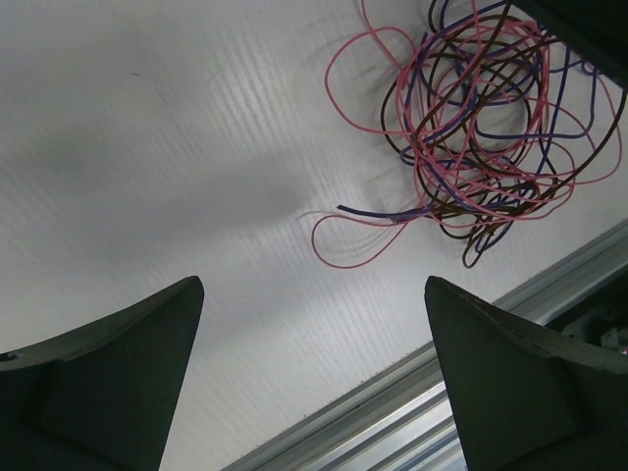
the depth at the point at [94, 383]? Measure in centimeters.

That's 7.9 centimeters.

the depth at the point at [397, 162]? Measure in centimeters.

That's 20.3 centimeters.

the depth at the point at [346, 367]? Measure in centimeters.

That's 24.9 centimeters.

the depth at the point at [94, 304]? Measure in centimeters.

That's 19.2 centimeters.

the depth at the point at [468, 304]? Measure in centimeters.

That's 10.7 centimeters.

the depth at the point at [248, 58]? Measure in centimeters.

That's 16.8 centimeters.

